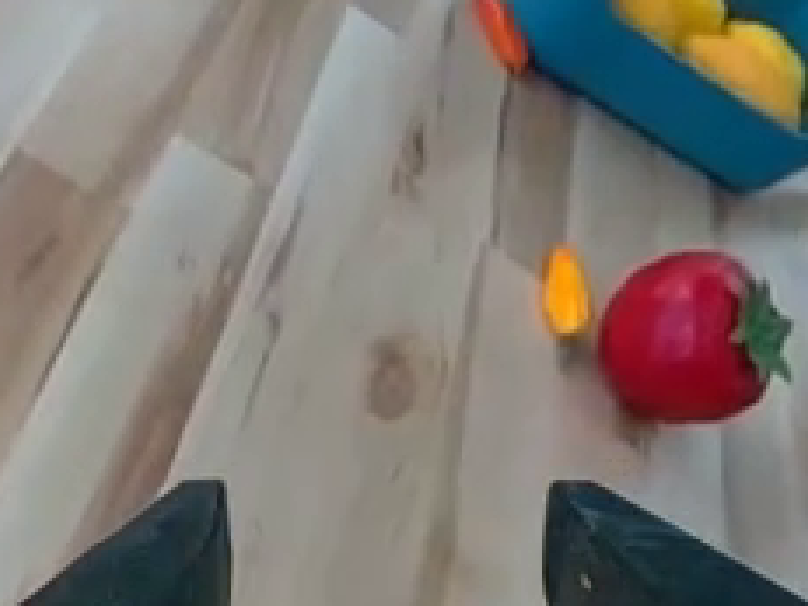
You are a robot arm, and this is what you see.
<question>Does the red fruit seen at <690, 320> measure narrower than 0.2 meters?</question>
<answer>Yep.</answer>
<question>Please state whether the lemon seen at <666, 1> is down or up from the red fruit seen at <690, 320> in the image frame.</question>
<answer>up</answer>
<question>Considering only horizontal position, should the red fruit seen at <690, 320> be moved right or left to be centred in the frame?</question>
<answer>left</answer>
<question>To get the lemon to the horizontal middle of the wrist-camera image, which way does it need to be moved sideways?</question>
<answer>left</answer>
